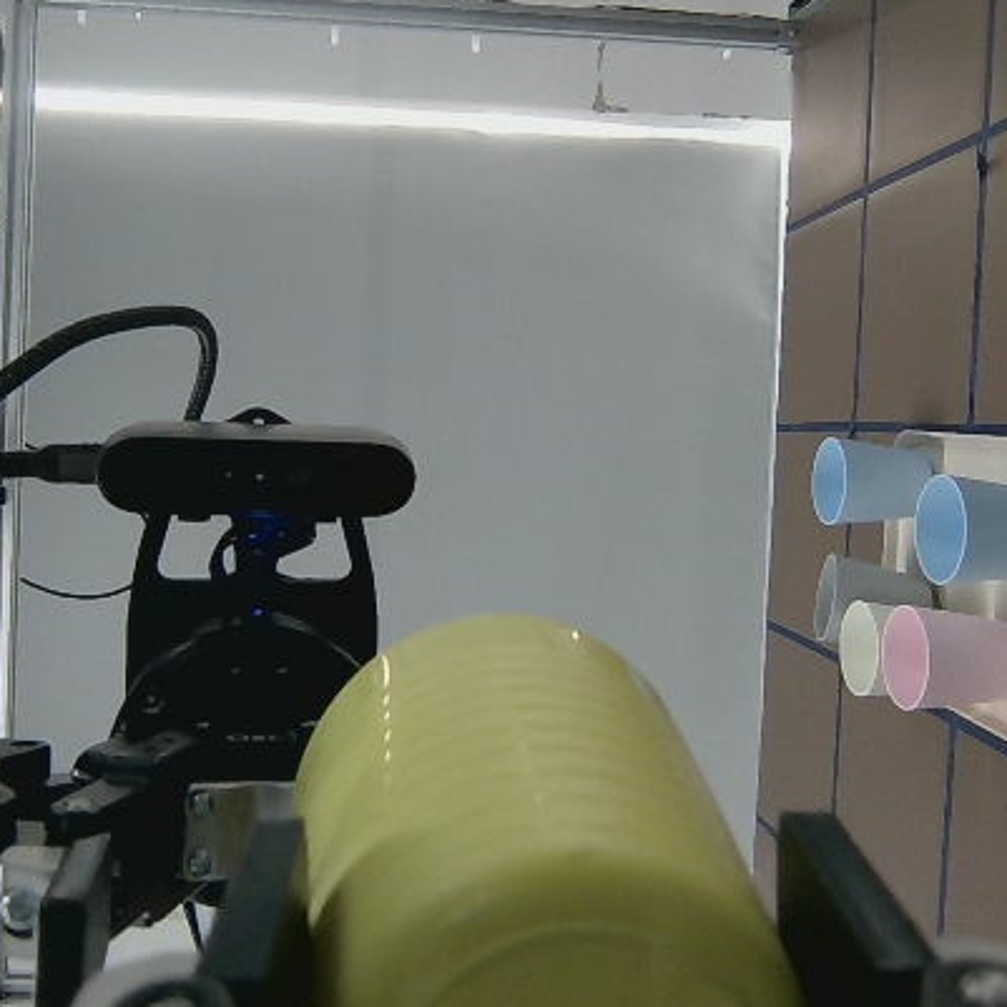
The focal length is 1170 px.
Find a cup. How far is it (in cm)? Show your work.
Location: (945, 656)
Endpoints: (956, 613), (956, 706)
Apparent size = 706 − 613 = 93 px
Real size ≈ 6.6 cm
Depth = focal length × real size / apparent size = 1170 × 6.6 / 93 = 83.0 cm
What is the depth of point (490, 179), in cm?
236.6
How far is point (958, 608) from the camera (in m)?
0.948
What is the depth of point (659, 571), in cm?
244.6
